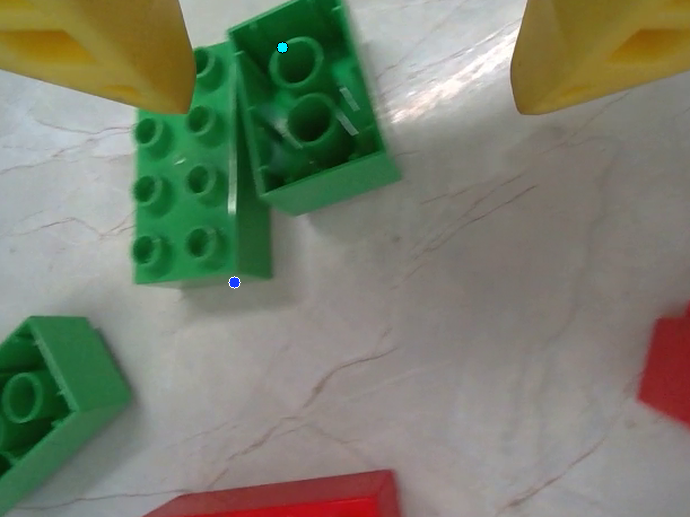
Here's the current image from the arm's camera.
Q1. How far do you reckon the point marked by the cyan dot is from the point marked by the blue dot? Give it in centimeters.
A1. 6.4 centimeters

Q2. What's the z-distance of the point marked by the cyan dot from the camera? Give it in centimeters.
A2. 10.9 centimeters

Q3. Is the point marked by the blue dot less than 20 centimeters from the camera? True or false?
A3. true

